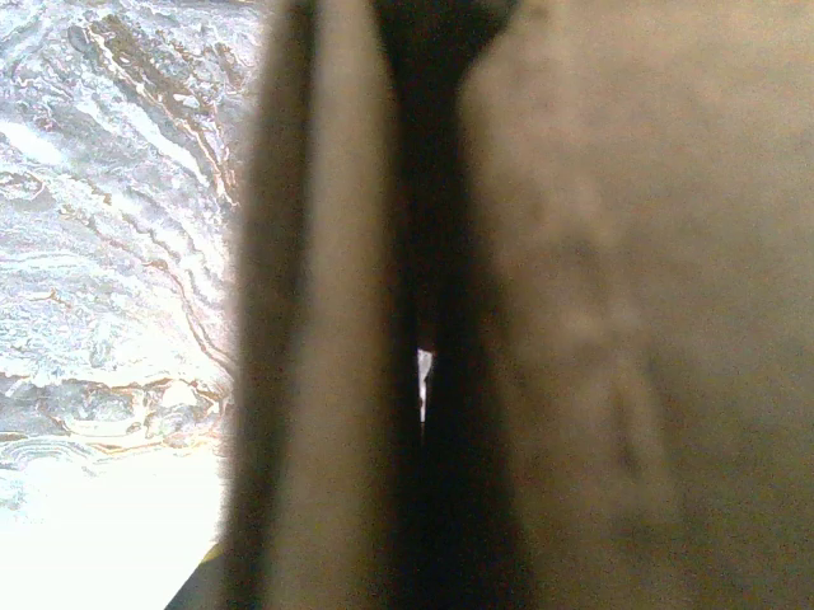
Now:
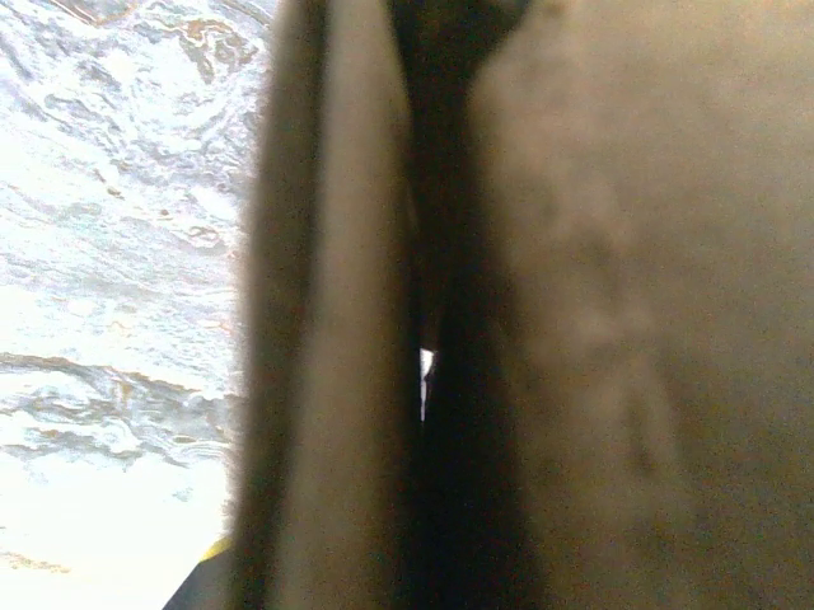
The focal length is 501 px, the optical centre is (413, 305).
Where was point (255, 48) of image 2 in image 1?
out of view
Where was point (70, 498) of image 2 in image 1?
out of view
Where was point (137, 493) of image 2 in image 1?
out of view
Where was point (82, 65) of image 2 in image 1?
out of view
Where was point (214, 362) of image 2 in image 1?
[46, 342]
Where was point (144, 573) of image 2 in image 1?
out of view
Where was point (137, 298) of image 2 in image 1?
out of view
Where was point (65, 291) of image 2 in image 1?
out of view
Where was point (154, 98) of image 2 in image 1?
out of view
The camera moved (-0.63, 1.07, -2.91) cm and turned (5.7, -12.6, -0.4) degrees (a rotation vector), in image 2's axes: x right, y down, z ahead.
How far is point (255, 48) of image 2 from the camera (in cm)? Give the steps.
In image 1: out of view, so can't triangulate
Estimated depth: about 38.7 cm
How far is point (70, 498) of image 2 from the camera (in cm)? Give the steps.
In image 1: out of view, so can't triangulate
Estimated depth: about 32.8 cm
